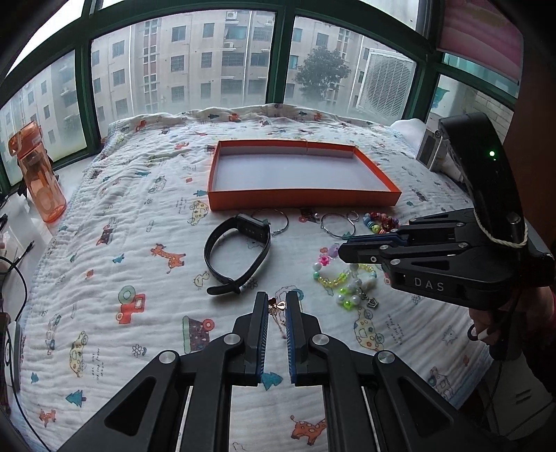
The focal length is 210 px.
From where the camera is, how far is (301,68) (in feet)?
1.674

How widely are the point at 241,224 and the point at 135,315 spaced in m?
0.153

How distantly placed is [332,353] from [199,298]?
0.505 feet

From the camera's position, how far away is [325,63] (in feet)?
1.669

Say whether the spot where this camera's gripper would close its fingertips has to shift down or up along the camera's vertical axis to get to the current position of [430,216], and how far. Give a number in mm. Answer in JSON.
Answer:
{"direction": "up", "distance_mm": 58}

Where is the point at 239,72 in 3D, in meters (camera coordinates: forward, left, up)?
(0.482, 0.116, 0.505)

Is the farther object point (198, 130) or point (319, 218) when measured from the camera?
point (198, 130)

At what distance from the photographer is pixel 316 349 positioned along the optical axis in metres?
0.071

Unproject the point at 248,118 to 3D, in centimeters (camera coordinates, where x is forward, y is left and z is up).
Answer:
(54.6, 8.6, 36.1)

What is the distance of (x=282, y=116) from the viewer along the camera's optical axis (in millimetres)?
570

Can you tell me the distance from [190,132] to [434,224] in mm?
543

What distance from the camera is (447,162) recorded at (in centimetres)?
49.6

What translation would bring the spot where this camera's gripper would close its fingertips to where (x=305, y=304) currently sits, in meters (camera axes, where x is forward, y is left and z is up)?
(0.065, -0.026, -0.025)

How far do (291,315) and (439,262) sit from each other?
0.093m

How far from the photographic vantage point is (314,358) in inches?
2.72

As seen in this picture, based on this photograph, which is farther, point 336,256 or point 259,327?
point 336,256

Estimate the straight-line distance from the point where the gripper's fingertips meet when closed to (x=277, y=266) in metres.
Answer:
0.095

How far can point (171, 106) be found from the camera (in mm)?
494

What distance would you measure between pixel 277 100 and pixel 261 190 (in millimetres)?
468

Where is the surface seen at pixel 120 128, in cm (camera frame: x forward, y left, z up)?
(42.4, 45.4, 32.5)

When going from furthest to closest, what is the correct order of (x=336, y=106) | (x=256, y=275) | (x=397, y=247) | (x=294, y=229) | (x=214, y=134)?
1. (x=336, y=106)
2. (x=214, y=134)
3. (x=294, y=229)
4. (x=256, y=275)
5. (x=397, y=247)

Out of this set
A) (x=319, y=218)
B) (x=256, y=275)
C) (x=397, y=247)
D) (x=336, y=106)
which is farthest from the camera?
(x=336, y=106)

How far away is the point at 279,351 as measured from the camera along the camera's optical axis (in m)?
0.161

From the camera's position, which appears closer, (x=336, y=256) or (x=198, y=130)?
(x=336, y=256)

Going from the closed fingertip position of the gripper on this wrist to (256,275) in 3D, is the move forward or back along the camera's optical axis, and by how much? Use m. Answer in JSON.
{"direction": "forward", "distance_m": 0.083}

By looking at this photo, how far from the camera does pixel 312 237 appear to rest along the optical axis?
260 millimetres

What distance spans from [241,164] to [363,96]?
0.623 m
